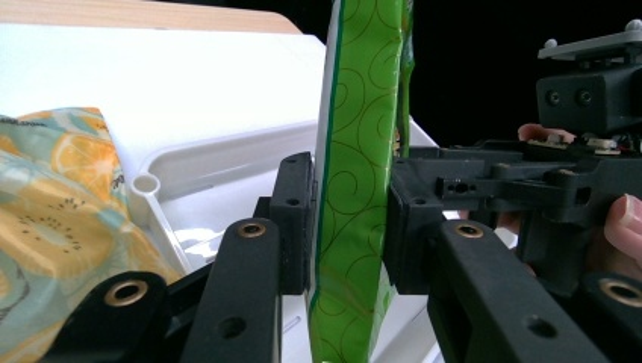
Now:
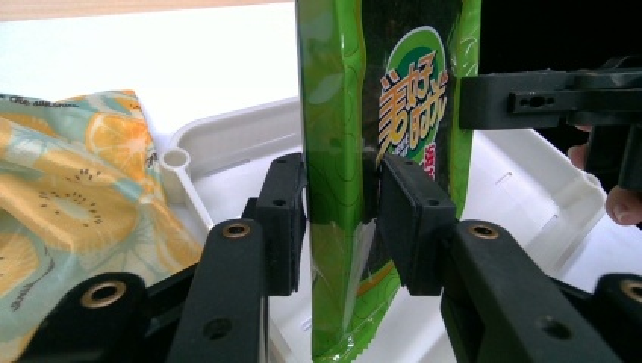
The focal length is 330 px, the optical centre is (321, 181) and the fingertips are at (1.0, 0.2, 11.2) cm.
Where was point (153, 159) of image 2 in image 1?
[120, 181]
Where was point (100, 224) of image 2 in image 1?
[79, 250]
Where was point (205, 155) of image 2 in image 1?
[171, 179]
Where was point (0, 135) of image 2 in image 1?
out of view
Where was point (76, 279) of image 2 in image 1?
[56, 304]
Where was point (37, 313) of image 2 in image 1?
[12, 338]
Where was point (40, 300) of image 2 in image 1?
[18, 324]
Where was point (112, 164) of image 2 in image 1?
[81, 185]
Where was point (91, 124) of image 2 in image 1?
[59, 144]
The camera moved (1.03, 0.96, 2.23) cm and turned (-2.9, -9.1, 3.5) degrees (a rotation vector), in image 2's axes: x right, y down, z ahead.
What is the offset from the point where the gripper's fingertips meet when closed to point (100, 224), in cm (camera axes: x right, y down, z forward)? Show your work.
Same point in image 1: (79, 250)
Lens distortion: small
Without the rotation = (79, 250) rotated by (2.9, 9.1, -3.5) degrees = (157, 239)
Disparity in x = 157 - 100 = 57 px
Pixels from centre = 157 - 321 = -164 px
Depth = (focal length · move right - pixels from centre · move ahead) / disparity = (330 · 1.03 - (-164) · 2.23) / 57 = (339.9 - (-365.72)) / 57 = 705.62 / 57 = 12.4 cm
Right of the camera = (x - centre x) · depth / focal length = (100 - 321) · 12.4 / 330 = -8.3 cm
Down from the camera = (y - centre y) · depth / focal length = (224 - 181) · 12.4 / 330 = 1.6 cm
From the fingertips = (right, down, depth) - fingertips = (-8.3, 1.6, 12.4) - (1.0, 0.2, 11.2) = (-9.3, 1.4, 1.2) cm
Would the fingertips close on that exact spot? no
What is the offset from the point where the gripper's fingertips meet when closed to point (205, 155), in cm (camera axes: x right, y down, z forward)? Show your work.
Same point in image 1: (171, 179)
Lens distortion: small
Without the rotation = (171, 179) rotated by (2.9, 9.1, -3.5) degrees = (230, 170)
Disparity in x = 230 - 205 = 25 px
Pixels from centre = 230 - 321 = -91 px
Depth = (focal length · move right - pixels from centre · move ahead) / disparity = (330 · 1.03 - (-91) · 2.23) / 25 = (339.9 - (-202.93)) / 25 = 542.83 / 25 = 21.7 cm
Right of the camera = (x - centre x) · depth / focal length = (205 - 321) · 21.7 / 330 = -7.6 cm
Down from the camera = (y - centre y) · depth / focal length = (155 - 181) · 21.7 / 330 = -1.7 cm
From the fingertips = (right, down, depth) - fingertips = (-7.6, -1.7, 21.7) - (1.0, 0.2, 11.2) = (-8.6, -1.9, 10.5) cm
Would the fingertips close on that exact spot? no
